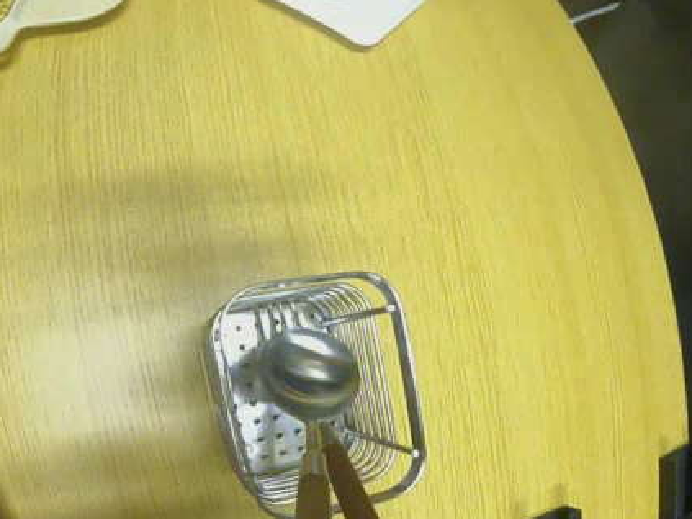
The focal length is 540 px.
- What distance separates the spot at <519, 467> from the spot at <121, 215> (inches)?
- approx 12.9 inches
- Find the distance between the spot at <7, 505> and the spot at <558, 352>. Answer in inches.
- Looks like 15.3 inches.
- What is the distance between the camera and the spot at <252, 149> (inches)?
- Depth: 13.1 inches.
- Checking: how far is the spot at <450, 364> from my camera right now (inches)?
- Maybe 13.4 inches.
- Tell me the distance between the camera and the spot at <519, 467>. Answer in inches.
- That's 13.5 inches.
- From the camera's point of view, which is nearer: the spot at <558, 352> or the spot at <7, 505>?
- Pretty sure it's the spot at <7, 505>.
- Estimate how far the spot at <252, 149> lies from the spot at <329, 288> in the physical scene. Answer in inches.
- Straight line: 4.8 inches.
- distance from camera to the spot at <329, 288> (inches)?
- It's roughly 11.0 inches from the lens.
